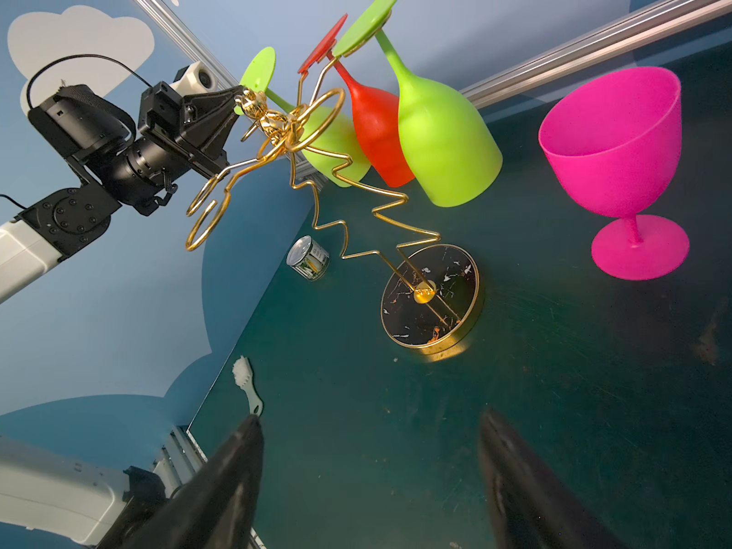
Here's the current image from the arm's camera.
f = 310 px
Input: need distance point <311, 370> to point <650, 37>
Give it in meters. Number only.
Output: 0.637
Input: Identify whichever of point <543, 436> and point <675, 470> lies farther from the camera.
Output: point <543, 436>
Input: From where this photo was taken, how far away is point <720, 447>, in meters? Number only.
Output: 0.226
